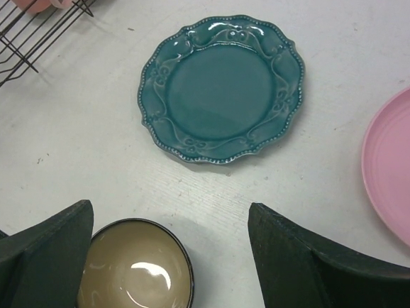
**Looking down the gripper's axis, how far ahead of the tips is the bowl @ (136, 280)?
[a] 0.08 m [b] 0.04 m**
[b]

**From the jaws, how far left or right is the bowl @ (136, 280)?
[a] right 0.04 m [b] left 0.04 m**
[b]

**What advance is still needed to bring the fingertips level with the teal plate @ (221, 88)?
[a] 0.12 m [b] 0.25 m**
[b]

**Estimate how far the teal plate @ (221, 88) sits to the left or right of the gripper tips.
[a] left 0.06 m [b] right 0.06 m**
[b]

